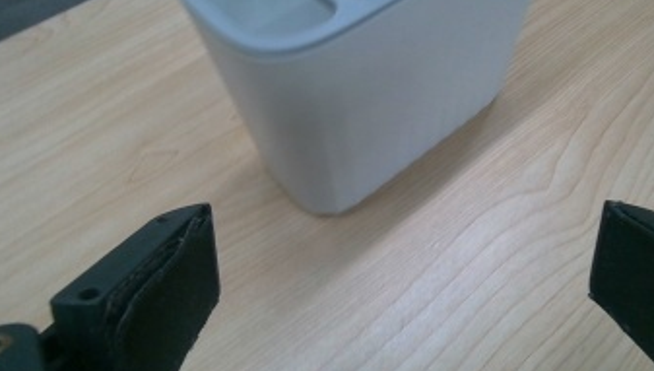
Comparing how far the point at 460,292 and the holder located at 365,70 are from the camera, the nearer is the holder located at 365,70.
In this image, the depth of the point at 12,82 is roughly 31 cm.
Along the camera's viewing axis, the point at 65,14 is 34 cm out.
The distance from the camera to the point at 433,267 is 20 cm.
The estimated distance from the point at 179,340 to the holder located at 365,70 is 11 cm.
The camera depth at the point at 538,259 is 19 cm.
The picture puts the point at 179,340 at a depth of 8 cm.
